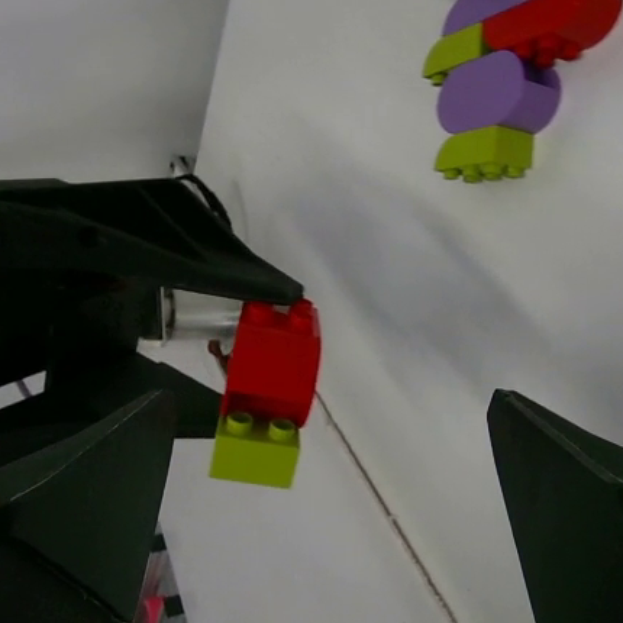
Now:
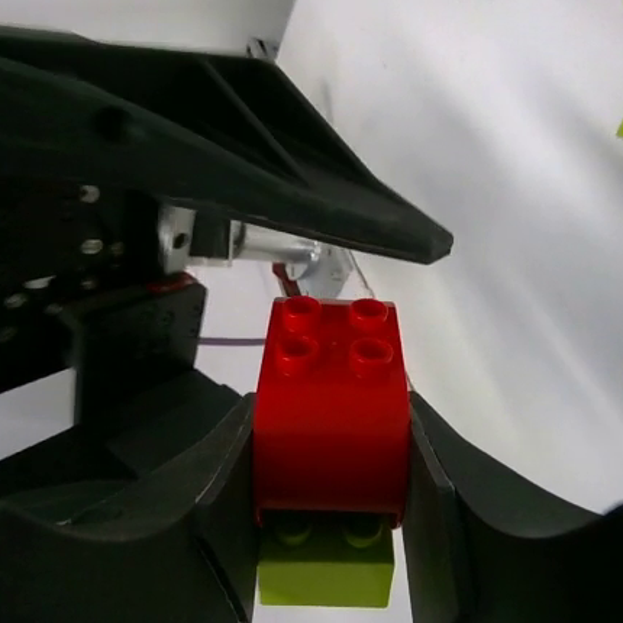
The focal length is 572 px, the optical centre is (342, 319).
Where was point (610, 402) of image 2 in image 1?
[479, 388]
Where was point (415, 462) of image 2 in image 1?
on the gripper
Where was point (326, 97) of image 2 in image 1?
[237, 191]
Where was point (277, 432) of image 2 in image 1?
moved
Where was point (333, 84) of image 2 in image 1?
[242, 180]
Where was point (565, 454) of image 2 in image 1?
[456, 445]
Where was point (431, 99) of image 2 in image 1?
[315, 176]
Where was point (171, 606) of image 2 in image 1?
on the gripper
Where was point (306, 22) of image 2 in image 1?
[216, 135]
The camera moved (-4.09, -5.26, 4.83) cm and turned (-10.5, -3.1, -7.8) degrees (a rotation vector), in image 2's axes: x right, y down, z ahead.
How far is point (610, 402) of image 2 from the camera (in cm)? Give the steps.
In image 1: (479, 388)
Lens distortion: small
Without the rotation = (479, 388) rotated by (10.5, 3.1, 7.8) degrees = (507, 304)
Disparity in x = 507 - 610 = -103 px
Pixels from centre = 507 - 342 = 165 px
Depth = (focal length * move right - pixels from centre * move ahead) / disparity = (572 * (-4.09) - 165 * 4.83) / (-103) = (-2339.48 - 796.95) / (-103) = -3136.43 / (-103) = 30.5 cm
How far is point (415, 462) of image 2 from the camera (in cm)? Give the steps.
In image 1: it moves with the camera, so can't triangulate
Estimated depth ≈ 10.6 cm
